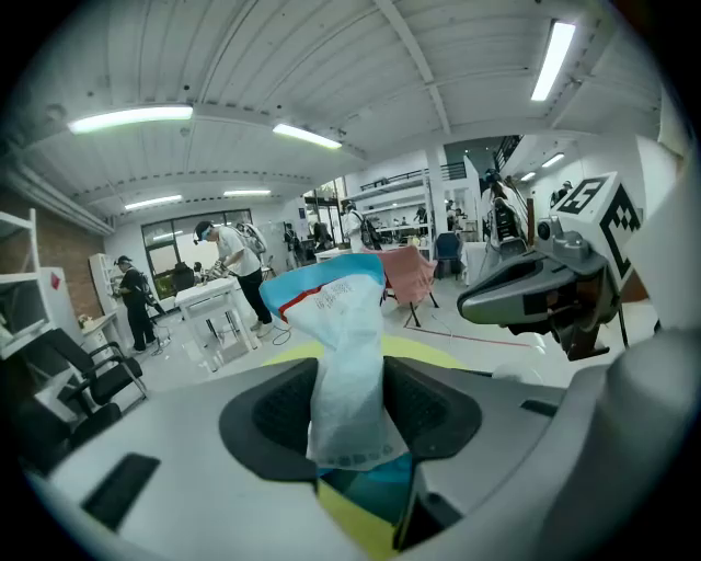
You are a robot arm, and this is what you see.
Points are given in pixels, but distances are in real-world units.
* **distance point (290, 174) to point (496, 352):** 5.79 m
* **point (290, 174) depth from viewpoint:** 4.32 m
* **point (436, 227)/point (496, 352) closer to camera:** point (496, 352)
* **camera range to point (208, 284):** 1.62 m
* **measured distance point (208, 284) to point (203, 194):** 3.89 m
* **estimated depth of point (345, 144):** 3.13 m
